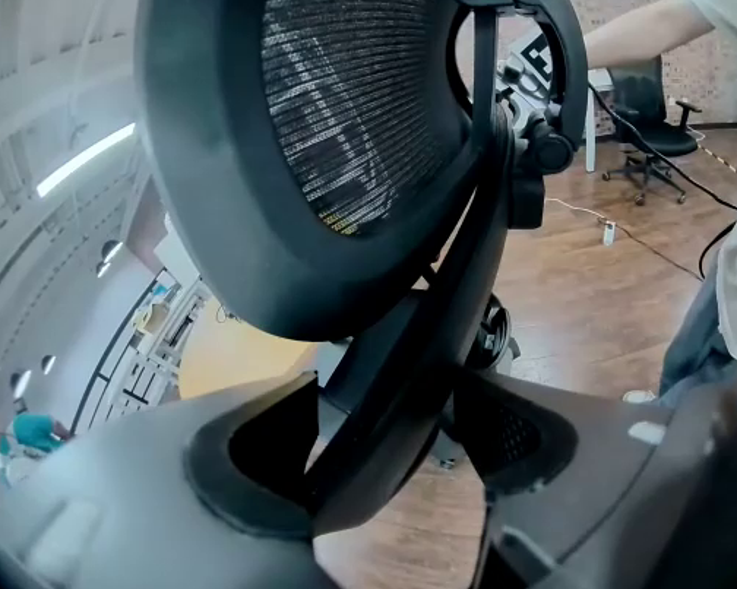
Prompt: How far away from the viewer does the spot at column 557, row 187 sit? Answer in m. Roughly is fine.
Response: Approximately 1.34m.

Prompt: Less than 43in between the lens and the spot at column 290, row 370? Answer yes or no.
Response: Yes.

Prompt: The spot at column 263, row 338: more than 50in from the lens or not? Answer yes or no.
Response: No.

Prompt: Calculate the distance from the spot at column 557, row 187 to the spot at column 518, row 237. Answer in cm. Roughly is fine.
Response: Approximately 73cm.

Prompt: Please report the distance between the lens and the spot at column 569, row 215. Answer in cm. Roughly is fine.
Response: Approximately 115cm.

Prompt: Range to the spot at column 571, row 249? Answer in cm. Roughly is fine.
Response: Approximately 103cm.

